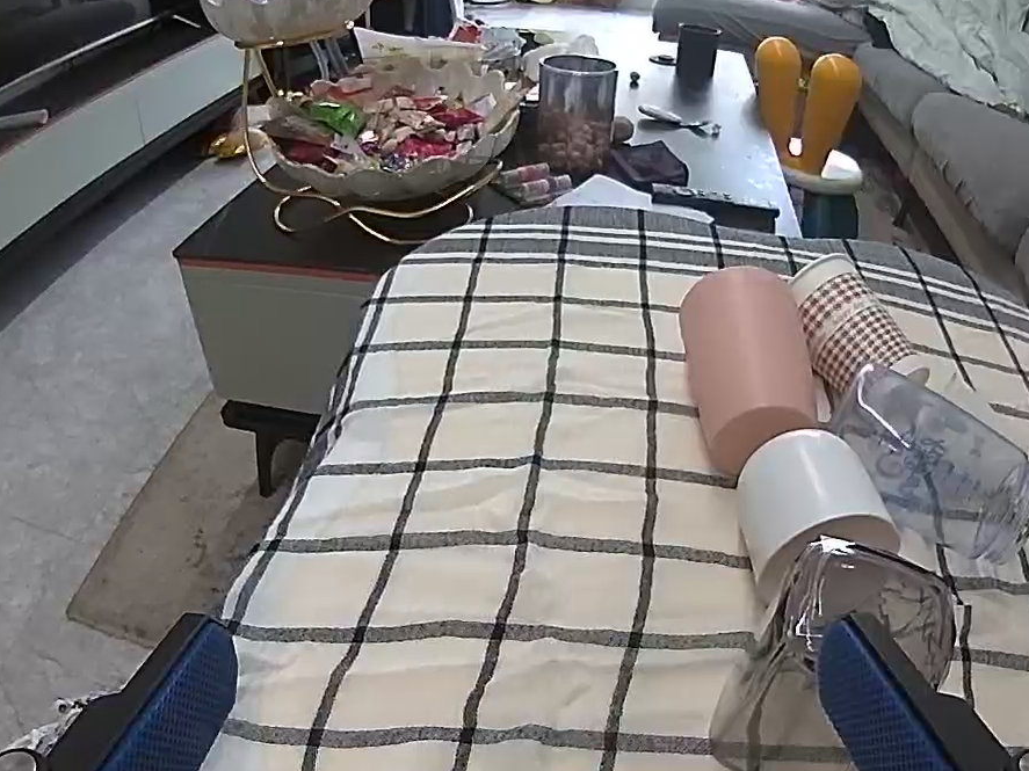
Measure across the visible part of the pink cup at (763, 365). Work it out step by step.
Actual size ≈ 6.7 cm
Edge pixels: (688, 381), (808, 356)
Size in the image = sqrt((808 - 688)^2 + (381 - 356)^2) = 123 px
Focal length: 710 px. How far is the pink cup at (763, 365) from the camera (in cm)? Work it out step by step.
Distance from the camera = focal length * actual size / size in the image = 710 * 6.7 / 123 = 38.7 cm
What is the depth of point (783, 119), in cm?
130.8
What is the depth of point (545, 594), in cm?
31.6
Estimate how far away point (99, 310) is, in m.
1.353
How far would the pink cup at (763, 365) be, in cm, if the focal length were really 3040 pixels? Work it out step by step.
Distance from the camera = focal length * actual size / size in the image = 3040 * 6.7 / 123 = 165.6 cm
